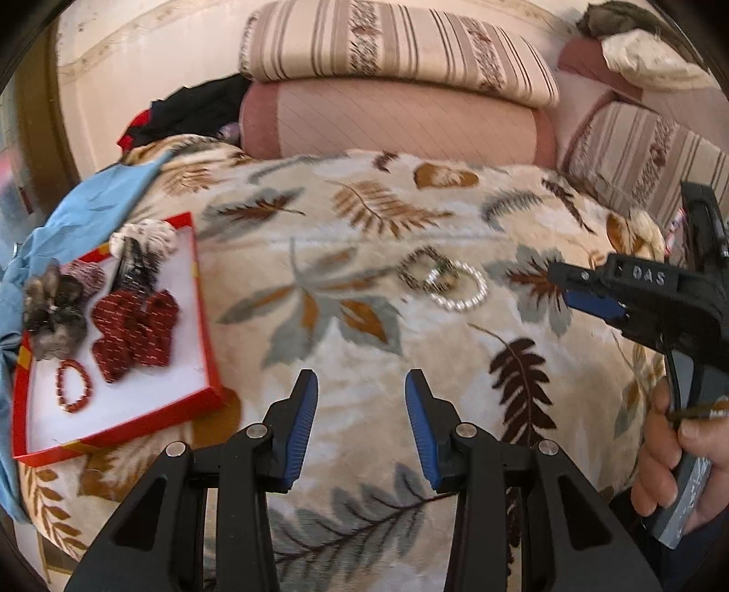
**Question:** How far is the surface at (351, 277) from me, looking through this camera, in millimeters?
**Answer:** 270

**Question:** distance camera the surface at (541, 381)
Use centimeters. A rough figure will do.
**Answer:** 19

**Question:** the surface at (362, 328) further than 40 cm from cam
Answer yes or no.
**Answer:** No

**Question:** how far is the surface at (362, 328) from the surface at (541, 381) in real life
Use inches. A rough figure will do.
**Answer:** 6

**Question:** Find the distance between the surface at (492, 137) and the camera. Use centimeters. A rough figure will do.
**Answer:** 52

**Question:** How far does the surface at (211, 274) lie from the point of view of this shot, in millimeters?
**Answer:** 262

